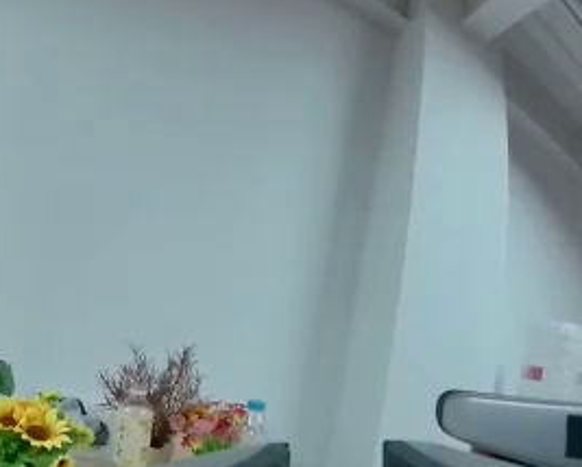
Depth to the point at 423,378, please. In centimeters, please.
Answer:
Its depth is about 88.7 cm.
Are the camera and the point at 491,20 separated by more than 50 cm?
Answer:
yes
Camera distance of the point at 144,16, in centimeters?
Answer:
Its depth is about 110.7 cm.
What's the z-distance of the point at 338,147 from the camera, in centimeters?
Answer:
It's 127.0 cm away.
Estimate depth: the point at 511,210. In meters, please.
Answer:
That's 1.648 m.
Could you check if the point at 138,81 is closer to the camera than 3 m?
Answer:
yes
